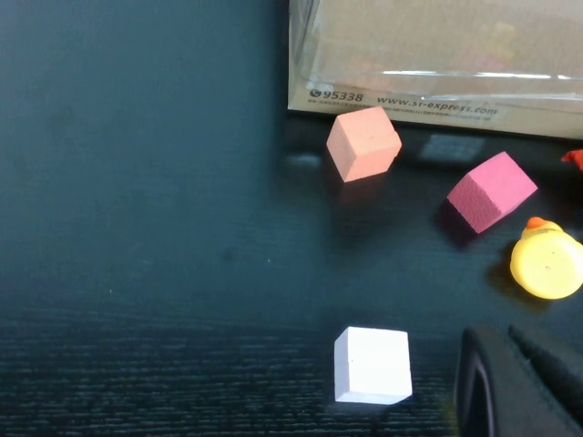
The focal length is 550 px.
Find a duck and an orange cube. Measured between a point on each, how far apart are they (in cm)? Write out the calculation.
Duck: pixel (547, 262), depth ≈ 35.9 cm
Orange cube: pixel (363, 143), depth ≈ 37.5 cm
Gap in the image plane ≈ 14.2 cm
Depth gap = 37.5 - 35.9 = 1.6 cm
Distance = √(gap in the image plane² + depth gap²) = √(14.2² + 1.6²) = 14.3 cm
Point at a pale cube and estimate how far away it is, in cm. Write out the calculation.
Pixel: (372, 364)
Opposite edges: (333, 365), (410, 365)
Apparent size = 410 - 333 = 77 px
Physical size ≈ 4.5 cm
Distance from the camera = focal length × physical size / apparent size = 550 × 4.5 / 77 = 32.1 cm
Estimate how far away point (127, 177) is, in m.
0.374
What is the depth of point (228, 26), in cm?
45.4
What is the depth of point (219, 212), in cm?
37.2
